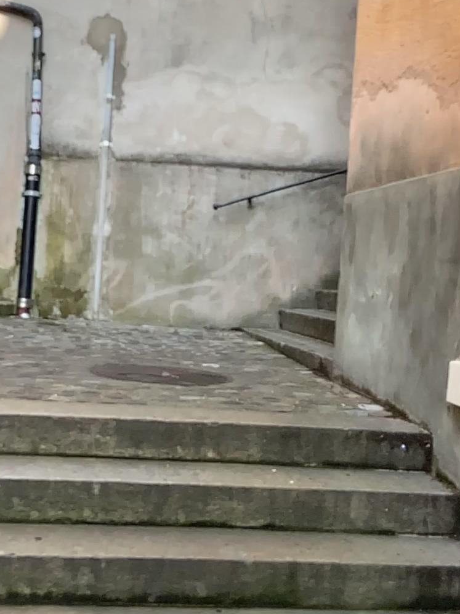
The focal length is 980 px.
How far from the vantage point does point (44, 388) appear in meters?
4.04

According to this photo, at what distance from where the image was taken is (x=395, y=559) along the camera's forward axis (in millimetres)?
3221

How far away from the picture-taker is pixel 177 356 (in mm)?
4787

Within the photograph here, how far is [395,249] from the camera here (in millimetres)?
4304

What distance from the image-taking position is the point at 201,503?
3.40m

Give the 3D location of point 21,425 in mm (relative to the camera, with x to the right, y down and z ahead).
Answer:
(-788, 446, 3691)

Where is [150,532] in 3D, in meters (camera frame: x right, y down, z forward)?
(-0.26, 0.74, 3.27)

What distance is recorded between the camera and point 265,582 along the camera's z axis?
316cm

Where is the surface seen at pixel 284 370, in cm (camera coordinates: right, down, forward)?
(25, 30, 465)

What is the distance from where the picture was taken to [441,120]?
3859 millimetres

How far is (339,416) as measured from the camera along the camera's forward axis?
13.2ft

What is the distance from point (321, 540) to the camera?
3.30m
